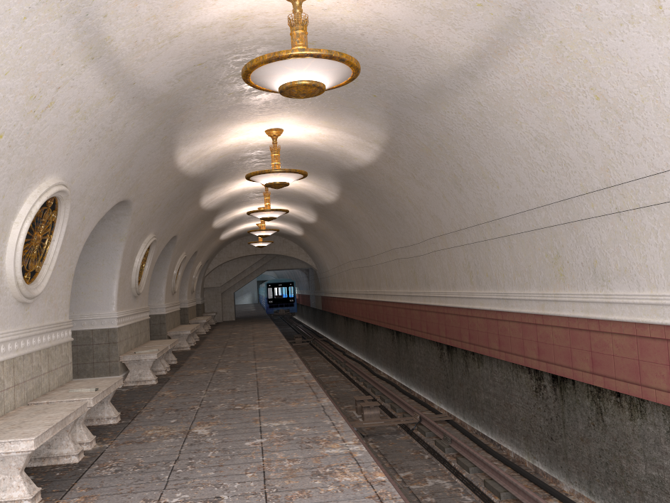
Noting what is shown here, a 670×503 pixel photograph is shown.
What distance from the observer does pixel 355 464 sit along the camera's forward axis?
5.12 metres

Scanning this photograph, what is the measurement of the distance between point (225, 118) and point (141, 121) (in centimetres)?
195

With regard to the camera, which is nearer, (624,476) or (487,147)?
(624,476)

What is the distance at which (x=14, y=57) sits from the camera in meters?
4.13

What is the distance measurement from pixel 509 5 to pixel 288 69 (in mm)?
1799

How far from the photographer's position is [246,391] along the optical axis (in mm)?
9081

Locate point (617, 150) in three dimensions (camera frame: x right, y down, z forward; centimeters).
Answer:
(236, -85, 530)

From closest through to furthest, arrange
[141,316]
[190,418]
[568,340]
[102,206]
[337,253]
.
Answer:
1. [568,340]
2. [190,418]
3. [102,206]
4. [141,316]
5. [337,253]

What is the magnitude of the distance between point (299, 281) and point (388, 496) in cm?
3666

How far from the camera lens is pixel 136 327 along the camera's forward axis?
474 inches

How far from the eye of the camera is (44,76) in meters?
4.62

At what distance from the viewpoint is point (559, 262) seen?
6.91m

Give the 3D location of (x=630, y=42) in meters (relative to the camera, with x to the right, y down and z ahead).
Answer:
(2.06, -1.46, 4.42)

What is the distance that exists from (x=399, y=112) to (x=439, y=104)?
926 millimetres

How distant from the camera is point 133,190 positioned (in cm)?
893

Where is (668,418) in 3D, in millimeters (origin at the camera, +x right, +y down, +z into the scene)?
(2855, 1428, 5469)

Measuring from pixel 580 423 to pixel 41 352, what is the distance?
19.1ft

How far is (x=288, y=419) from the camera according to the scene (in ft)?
23.0

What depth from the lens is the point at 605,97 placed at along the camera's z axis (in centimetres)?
503

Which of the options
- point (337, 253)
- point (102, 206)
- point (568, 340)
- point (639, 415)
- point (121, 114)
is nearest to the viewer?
point (639, 415)

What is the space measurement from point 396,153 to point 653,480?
563cm

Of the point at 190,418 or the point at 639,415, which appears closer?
the point at 639,415
